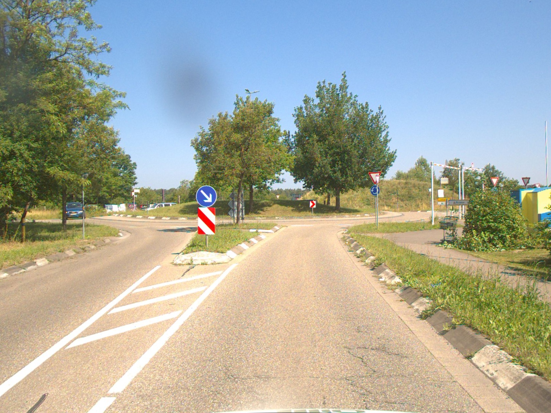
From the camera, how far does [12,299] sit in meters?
9.48

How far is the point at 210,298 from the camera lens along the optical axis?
8997mm

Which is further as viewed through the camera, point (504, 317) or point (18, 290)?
point (18, 290)

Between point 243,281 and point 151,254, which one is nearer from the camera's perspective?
point 243,281

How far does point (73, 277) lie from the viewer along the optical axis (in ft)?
40.0

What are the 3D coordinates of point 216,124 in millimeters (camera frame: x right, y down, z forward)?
(-3162, -4177, 29687)

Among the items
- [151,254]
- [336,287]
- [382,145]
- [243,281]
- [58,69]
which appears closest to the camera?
[336,287]

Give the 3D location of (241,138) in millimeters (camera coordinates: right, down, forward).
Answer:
(-1734, -3302, 28390)

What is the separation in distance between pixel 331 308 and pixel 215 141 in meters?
21.5

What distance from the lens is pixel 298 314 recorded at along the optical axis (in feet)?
25.3

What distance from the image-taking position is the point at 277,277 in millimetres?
11429

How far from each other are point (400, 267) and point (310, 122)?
130 feet

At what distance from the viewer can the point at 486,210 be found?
21973 mm

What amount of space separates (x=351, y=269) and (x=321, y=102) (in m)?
38.4

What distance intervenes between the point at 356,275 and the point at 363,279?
562mm

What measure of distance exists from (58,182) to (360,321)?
61.0 feet

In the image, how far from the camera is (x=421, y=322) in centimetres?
724

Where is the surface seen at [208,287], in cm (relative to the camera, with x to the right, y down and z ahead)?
(-120, 140, 1009)

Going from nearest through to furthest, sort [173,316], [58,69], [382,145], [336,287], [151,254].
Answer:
[173,316] → [336,287] → [151,254] → [58,69] → [382,145]

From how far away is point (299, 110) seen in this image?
49267mm

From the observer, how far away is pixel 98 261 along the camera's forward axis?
15990mm

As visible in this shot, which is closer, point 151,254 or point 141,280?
point 141,280

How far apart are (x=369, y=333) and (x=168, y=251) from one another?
12525 mm
